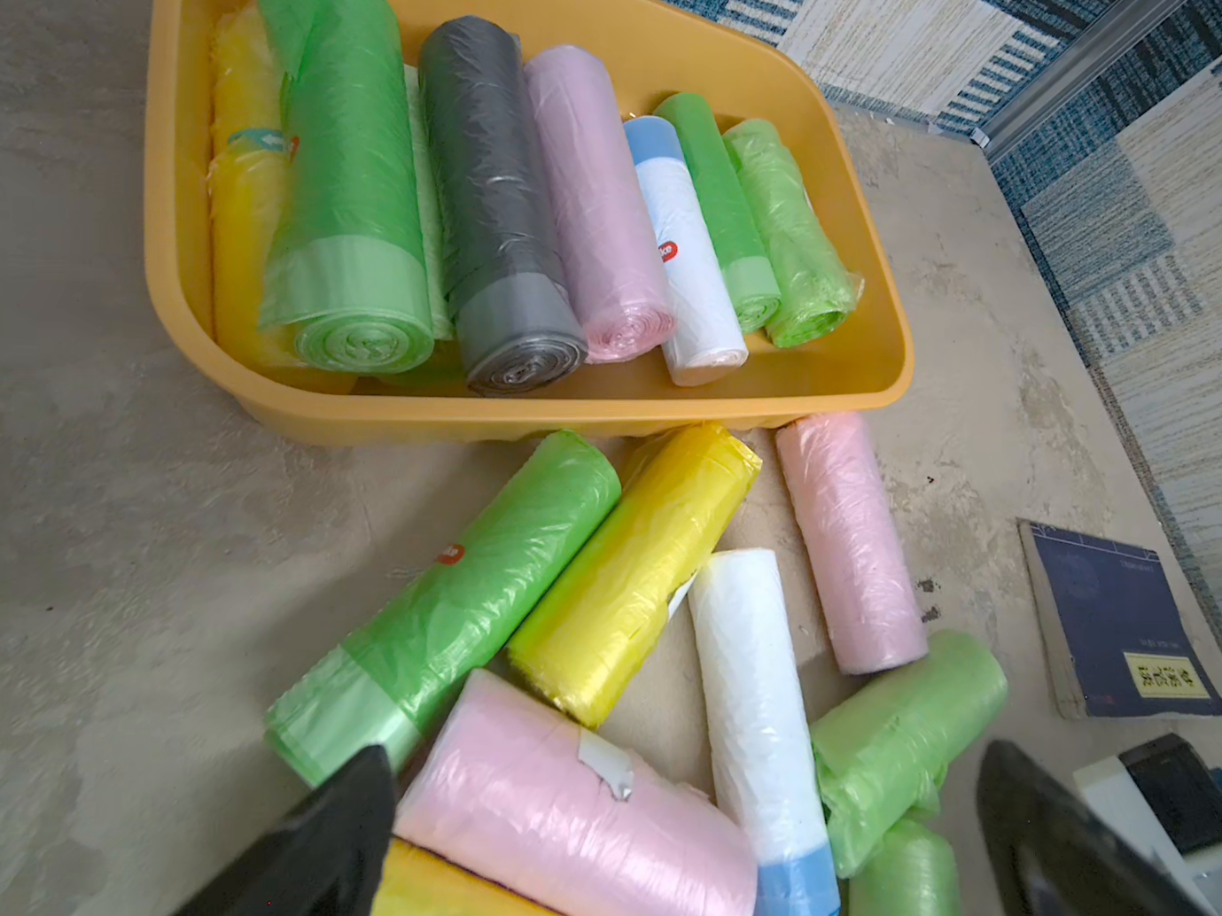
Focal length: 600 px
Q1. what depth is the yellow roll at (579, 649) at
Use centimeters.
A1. Around 22.6 centimeters

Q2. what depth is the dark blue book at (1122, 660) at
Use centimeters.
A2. Around 44.3 centimeters

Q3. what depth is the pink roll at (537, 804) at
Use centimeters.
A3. Around 19.5 centimeters

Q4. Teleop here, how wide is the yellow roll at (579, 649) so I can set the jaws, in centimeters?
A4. Around 4.1 centimeters

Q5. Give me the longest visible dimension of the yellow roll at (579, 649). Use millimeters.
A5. Around 134 millimeters

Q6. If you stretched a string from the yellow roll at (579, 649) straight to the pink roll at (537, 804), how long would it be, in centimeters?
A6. Around 4.9 centimeters

